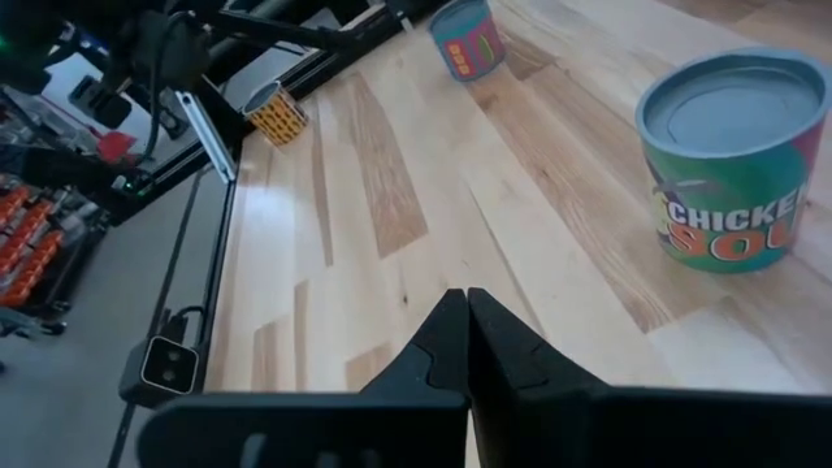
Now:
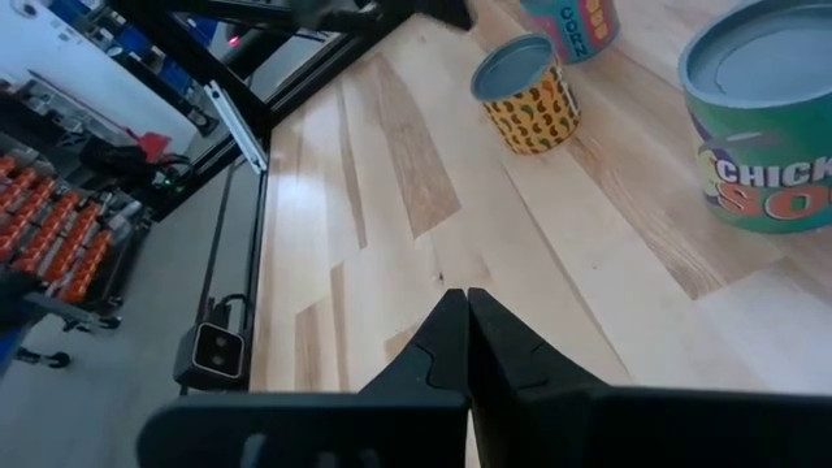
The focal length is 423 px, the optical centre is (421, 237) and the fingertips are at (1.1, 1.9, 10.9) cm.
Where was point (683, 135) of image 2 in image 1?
[638, 174]
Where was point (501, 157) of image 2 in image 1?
[470, 186]
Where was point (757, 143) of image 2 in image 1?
[703, 190]
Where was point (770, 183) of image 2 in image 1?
[714, 227]
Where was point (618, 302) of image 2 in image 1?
[575, 332]
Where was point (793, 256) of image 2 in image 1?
[734, 296]
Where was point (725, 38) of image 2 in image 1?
[678, 90]
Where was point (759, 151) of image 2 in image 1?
[705, 197]
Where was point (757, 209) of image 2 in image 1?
[703, 250]
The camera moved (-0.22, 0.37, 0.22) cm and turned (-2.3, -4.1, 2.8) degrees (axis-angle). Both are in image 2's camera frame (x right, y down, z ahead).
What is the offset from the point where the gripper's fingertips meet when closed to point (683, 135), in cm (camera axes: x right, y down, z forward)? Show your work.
Same point in image 1: (638, 174)
Lens distortion: small
With the camera's turn undone = (638, 174) rotated by (2.3, 4.1, -2.8) degrees = (676, 142)
Shift in x = 676 - 683 = -7 px, too small to triangulate
Depth by eye: about 25.4 cm
Right of the camera: about 15.9 cm
Down from the camera: about -6.2 cm
Offset = (right, down, depth) - fingertips = (15.9, -6.2, 25.4) - (1.1, 1.9, 10.9) = (14.8, -8.1, 14.5) cm
Would the fingertips close on that exact spot? no
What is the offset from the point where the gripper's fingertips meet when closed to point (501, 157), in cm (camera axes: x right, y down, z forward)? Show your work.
Same point in image 1: (470, 186)
Lens distortion: small
With the camera's turn undone = (470, 186) rotated by (2.3, 4.1, -2.8) degrees = (498, 165)
Shift in y = 165 - 157 = 8 px, too small to triangulate
Depth by eye: about 33.5 cm
Right of the camera = (x - centre x) * depth / focal length = (501 - 421) * 33.5 / 423 = 6.3 cm
Down from the camera = (y - centre y) * depth / focal length = (157 - 237) * 33.5 / 423 = -6.3 cm
Offset = (right, down, depth) - fingertips = (6.3, -6.3, 33.5) - (1.1, 1.9, 10.9) = (5.2, -8.2, 22.6) cm
Would the fingertips close on that exact spot? no
